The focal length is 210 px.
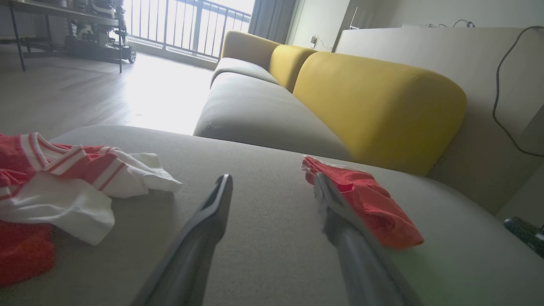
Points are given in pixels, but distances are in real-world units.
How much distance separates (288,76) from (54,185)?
1607mm

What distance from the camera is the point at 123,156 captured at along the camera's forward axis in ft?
0.956

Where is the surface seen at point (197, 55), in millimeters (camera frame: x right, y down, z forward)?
(-1117, -1395, 3202)

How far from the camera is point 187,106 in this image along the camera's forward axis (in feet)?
5.284

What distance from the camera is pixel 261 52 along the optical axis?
7.920 feet

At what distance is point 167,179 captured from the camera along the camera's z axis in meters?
0.263

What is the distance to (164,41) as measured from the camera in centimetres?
304.9

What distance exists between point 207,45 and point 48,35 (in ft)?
6.037

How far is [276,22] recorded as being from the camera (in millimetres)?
3047

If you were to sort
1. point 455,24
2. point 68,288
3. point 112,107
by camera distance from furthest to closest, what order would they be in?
point 112,107 → point 455,24 → point 68,288

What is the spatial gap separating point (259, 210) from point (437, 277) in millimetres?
267

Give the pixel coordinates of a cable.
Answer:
[497,94]

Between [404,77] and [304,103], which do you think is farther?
[304,103]

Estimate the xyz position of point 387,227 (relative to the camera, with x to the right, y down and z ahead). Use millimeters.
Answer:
(156, 108, 273)

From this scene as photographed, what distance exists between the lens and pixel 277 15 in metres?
3.009

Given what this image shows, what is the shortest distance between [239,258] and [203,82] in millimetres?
2436

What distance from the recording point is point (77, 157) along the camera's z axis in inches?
9.33

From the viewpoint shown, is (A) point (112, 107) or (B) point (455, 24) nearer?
(B) point (455, 24)
